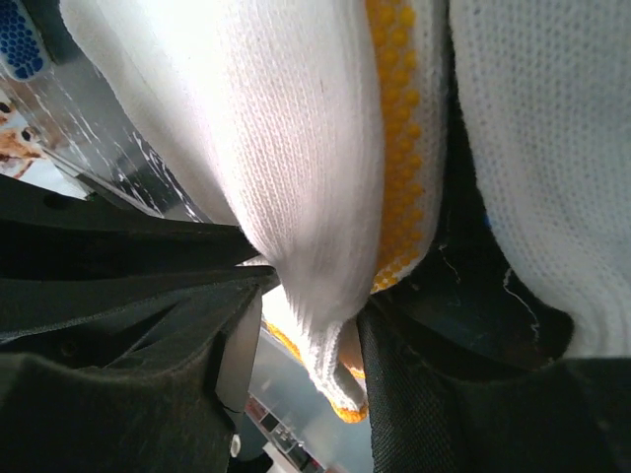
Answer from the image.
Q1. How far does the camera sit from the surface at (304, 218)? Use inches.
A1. 4

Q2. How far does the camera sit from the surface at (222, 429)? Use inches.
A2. 4

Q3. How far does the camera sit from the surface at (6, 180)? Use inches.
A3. 5

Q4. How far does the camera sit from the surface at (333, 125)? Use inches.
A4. 3

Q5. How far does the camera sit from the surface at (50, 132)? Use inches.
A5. 19

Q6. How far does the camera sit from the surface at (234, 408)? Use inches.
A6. 4

